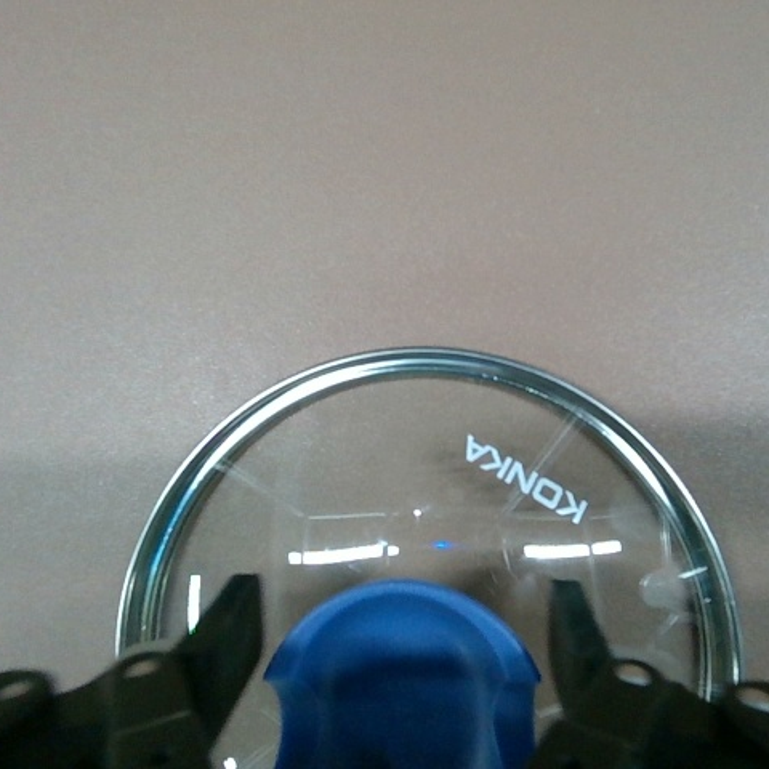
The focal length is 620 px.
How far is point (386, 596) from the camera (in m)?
0.127
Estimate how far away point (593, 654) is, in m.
0.121
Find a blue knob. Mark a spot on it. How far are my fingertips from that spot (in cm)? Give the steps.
Where the fingertips would meet: at (405, 626), depth ≈ 16.4 cm
Blue knob: at (399, 673), depth ≈ 12.7 cm
Forward = object depth - fingertip depth = 12.7 - 16.4 = -3.7 cm
Right of the fingertips ≈ 0.1 cm
Down from the fingertips ≈ -0.4 cm
Total distance = sqrt(forward^2 + right^2 + down^2) = sqrt((-3.7)^2 + 0.1^2 + (-0.4)^2) = 3.7 cm
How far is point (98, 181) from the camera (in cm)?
19.6
